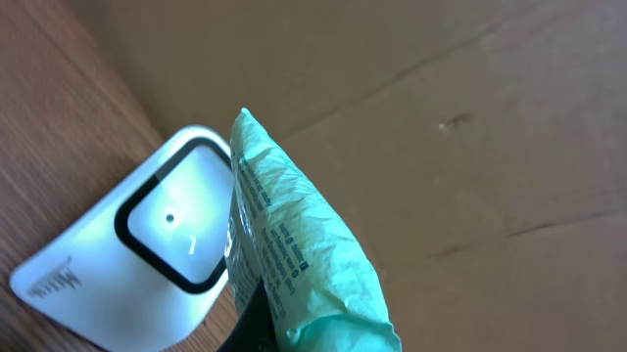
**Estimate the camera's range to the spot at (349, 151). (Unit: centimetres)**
24.6 cm.

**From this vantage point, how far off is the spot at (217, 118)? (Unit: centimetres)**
The camera is 27.7 cm from the spot at (217, 118).

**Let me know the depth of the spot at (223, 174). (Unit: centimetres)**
Looks like 20.9 cm.

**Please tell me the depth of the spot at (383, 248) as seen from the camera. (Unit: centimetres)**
27.1 cm from the camera.

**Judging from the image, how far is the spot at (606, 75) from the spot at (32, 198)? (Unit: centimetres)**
34.1 cm or so.

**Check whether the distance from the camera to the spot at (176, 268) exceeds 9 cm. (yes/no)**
yes

